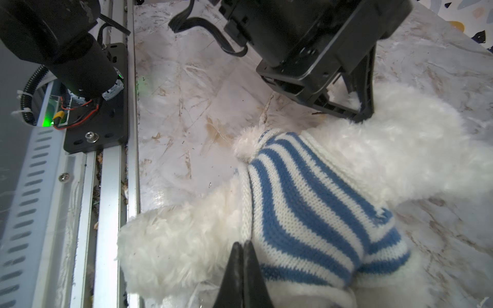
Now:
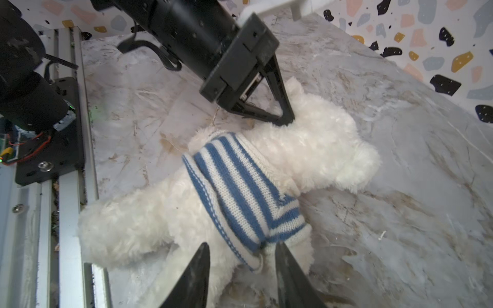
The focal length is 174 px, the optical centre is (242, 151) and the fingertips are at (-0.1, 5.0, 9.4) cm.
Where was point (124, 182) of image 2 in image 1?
[166, 167]
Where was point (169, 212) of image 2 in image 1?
[230, 233]
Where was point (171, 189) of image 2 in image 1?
[230, 204]
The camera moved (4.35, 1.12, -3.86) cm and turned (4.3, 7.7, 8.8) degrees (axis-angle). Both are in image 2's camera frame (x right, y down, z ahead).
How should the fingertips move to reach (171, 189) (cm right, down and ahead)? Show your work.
In image 1: (230, 204)
Lens distortion: small
Corrected for the turn = (230, 204) rotated by (-4.3, -7.7, -8.8) degrees = (215, 223)
Parallax in x = 215 - 171 = 44 px
Pixels from centre = 215 - 242 = -27 px
Depth = (focal length * move right - pixels from centre * move ahead) / parallax = (174 * 4.35 - (-27) * (-3.86)) / 44 = (756.9 - 104.22) / 44 = 652.68 / 44 = 14.8 cm
Right of the camera: about -6.1 cm
Down from the camera: about 3.0 cm
Offset = (right, down, depth) - fingertips = (-6.1, 3.0, 14.8) - (-0.1, 5.0, 9.4) = (-6.0, -2.0, 5.4) cm
Would closing now pinch that exact spot? no
